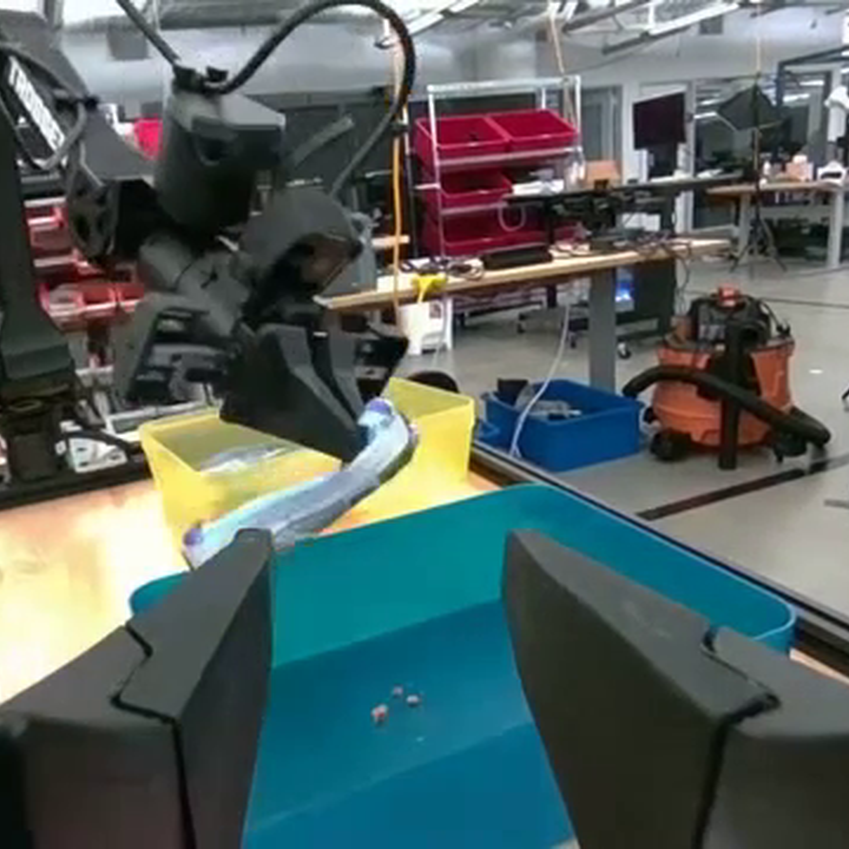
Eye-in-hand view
EE-frame vertical error the blue tray at (390,621)	20.9 centimeters down
left or right the blue tray at (390,621)	right
axial distance tip to the blue tray at (390,621)	28.5 centimeters
